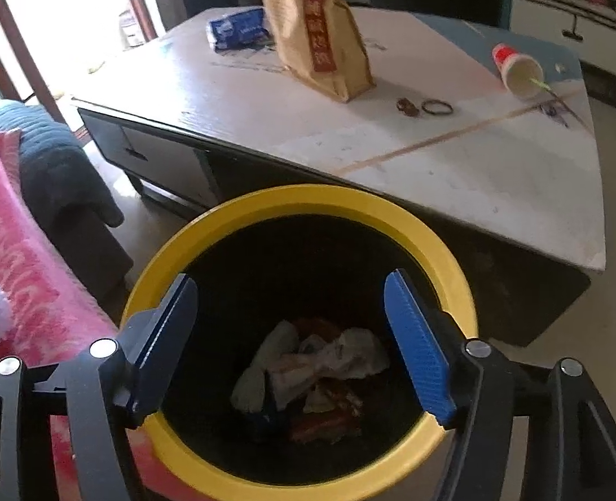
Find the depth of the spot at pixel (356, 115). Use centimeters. 51.6 centimeters
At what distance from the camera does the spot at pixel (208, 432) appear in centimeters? 28.8 centimeters
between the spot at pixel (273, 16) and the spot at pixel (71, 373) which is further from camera the spot at pixel (273, 16)
